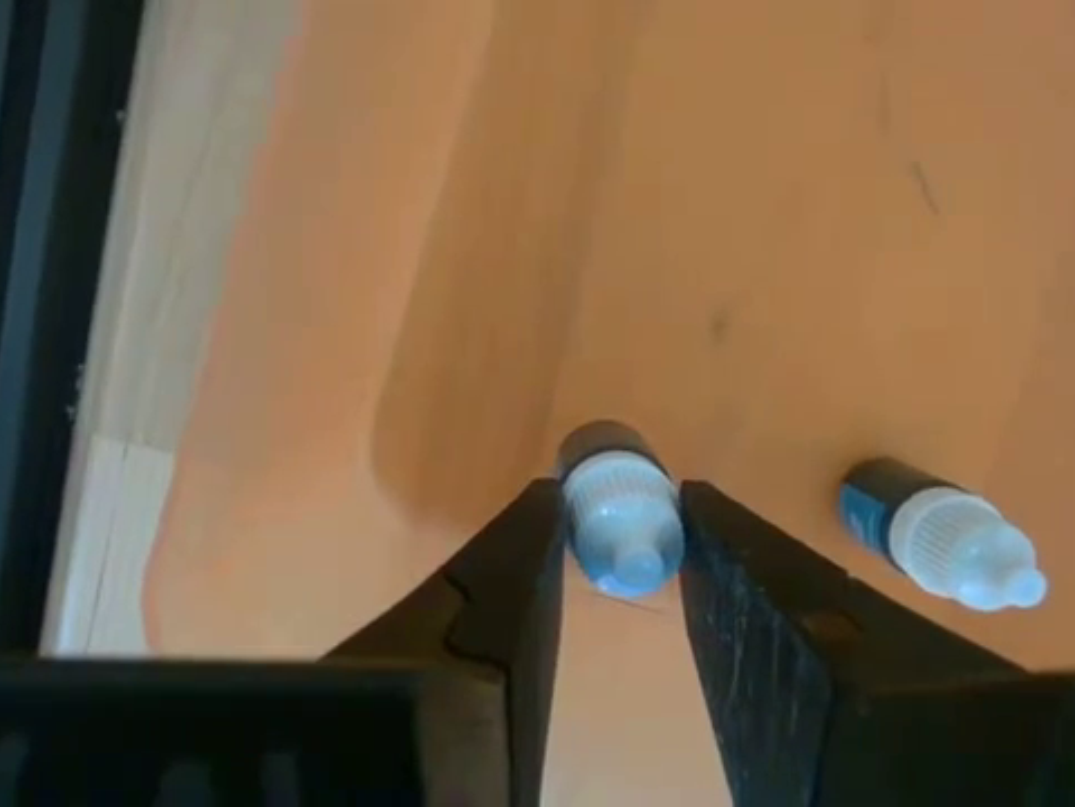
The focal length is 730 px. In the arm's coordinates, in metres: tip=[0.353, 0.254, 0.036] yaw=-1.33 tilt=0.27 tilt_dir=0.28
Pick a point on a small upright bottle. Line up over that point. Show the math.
Small upright bottle: pixel (619, 521)
Spot straight below the gripper: (623, 527)
Offset right in the image ≈ -0.001 m
Offset up in the image ≈ 0.003 m
Image right, in the arm's axes = (cos(yaw), sin(yaw)) = (cos(-1.33), sin(-1.33)) = (0.238, -0.971)
Image up, in the arm's axes = (-sin(yaw), cos(yaw)) = (0.971, 0.238)
Move = offset right × image right + offset up × image up = -0.001 × (0.238, -0.971) + 0.003 × (0.971, 0.238) = (0.003, 0.002) m
Goal = tip + move = (0.353, 0.254) + (0.003, 0.002) = (0.356, 0.256) m
Distance to move = √(0.003² + 0.002²) = 0.004 m
Already lined up (within 0.02 m)? 0.004 < 0.02, so yes
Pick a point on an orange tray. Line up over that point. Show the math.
Orange tray: pixel (778, 247)
Spot straight below the gripper: (623, 527)
Offset right in the image ≈ 0.034 m
Offset up in the image ≈ 0.046 m
Image right, in the arm's axes = (cos(yaw), sin(yaw)) = (cos(-1.33), sin(-1.33)) = (0.238, -0.971)
Image up, in the arm's axes = (-sin(yaw), cos(yaw)) = (0.971, 0.238)
Move = offset right × image right + offset up × image up = 0.034 × (0.238, -0.971) + 0.046 × (0.971, 0.238) = (0.053, -0.022) m
Goal = tip + move = (0.353, 0.254) + (0.053, -0.022) = (0.406, 0.232) m
Distance to move = √(0.053² + (-0.022)²) = 0.057 m
Already lined up (within 0.02 m)? 0.057 ≥ 0.02, so no
